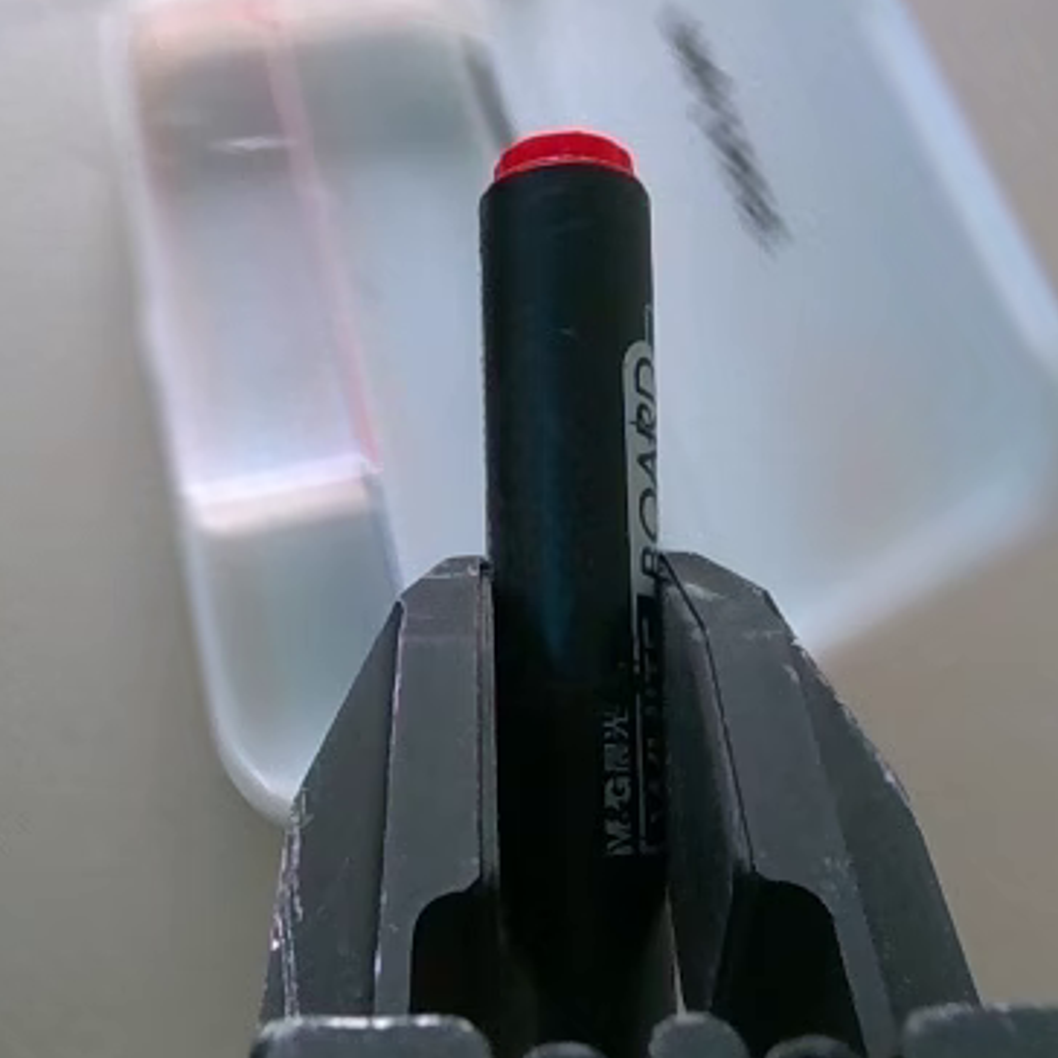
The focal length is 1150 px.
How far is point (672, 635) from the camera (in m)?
0.106
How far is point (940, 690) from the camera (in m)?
0.225
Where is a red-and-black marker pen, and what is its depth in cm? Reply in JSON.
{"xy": [568, 286], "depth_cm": 11.1}
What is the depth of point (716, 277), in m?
0.206
